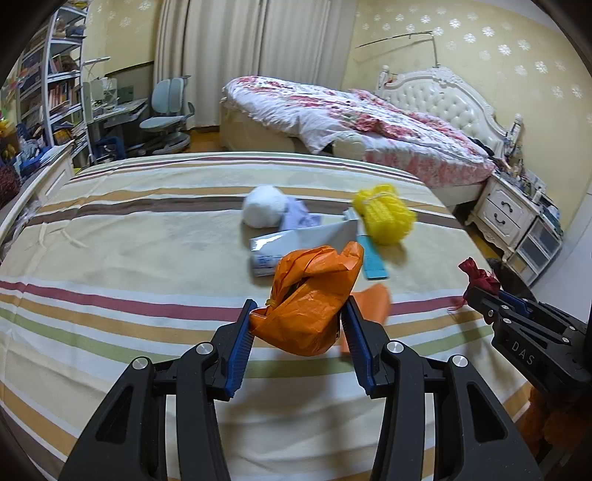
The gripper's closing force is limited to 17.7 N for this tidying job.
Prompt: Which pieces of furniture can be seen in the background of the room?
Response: A bed, a bedside cabinet, shelves, a desk and an office chair

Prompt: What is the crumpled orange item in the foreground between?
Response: It is between the two blue-and-black gripper fingers.

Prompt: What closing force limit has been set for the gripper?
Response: 17.7 N

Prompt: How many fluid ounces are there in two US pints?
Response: There are 32 US fluid ounces in two US pints.

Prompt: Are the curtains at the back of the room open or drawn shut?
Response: The curtains are drawn shut.

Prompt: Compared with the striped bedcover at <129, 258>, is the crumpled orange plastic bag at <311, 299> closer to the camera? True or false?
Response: true

